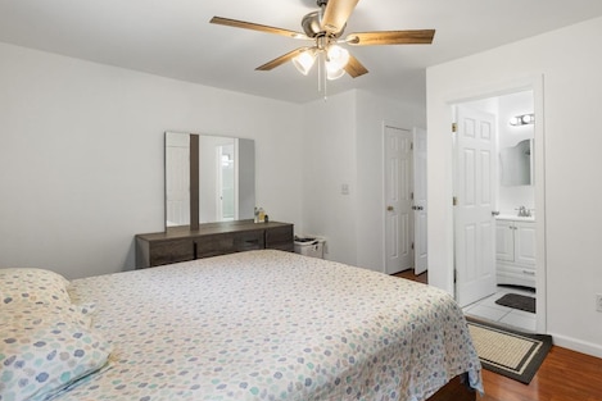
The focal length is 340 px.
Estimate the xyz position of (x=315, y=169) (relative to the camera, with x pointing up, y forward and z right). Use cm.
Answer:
(42, 441, 22)

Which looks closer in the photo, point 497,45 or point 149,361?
point 149,361

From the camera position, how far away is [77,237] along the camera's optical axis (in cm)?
314

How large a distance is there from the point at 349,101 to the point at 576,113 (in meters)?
2.27

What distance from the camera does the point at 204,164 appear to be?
150 inches

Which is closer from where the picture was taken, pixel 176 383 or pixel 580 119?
pixel 176 383

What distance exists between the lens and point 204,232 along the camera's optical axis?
3.48 metres

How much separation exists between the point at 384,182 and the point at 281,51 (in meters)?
2.13

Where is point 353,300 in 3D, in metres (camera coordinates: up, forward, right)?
(-0.47, 1.59, 0.26)

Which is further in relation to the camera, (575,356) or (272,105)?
(272,105)

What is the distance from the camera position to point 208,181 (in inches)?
152

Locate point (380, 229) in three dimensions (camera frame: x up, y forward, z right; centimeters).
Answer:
(-36, 415, 102)

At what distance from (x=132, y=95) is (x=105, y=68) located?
0.97ft

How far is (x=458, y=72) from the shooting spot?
2826 millimetres

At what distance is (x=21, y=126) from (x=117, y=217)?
1002mm

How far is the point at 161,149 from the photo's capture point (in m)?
3.55

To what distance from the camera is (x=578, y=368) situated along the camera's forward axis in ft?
6.79

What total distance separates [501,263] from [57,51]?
16.0 feet

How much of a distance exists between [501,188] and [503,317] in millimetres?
1827

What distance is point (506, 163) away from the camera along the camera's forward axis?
3974 millimetres

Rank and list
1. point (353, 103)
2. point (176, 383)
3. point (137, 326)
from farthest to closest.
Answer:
point (353, 103) > point (137, 326) > point (176, 383)

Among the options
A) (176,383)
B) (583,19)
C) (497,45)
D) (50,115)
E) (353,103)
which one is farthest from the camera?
(353,103)

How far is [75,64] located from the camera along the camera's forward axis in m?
3.06
